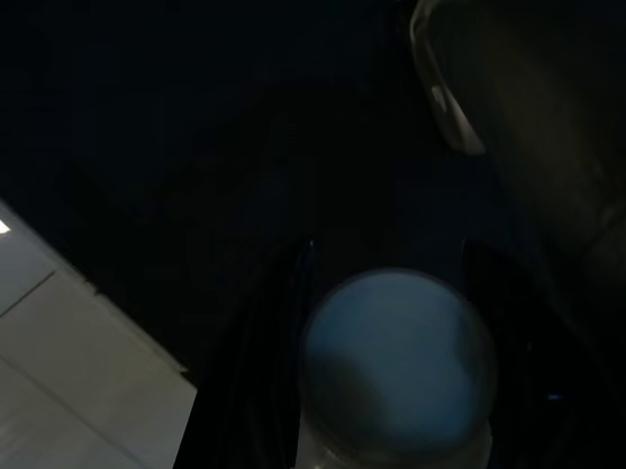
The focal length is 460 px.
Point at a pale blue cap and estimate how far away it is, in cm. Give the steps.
Pixel: (397, 363)
Edges: (304, 366), (492, 366)
Span in pixels = 492 − 304 = 188 px
Real span ≈ 3.4 cm
Distance from the camera = focal length × real span / span in pixels = 460 × 3.4 / 188 = 8.3 cm
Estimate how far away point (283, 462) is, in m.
0.07
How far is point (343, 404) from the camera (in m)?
0.08
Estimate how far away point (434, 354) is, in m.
0.08
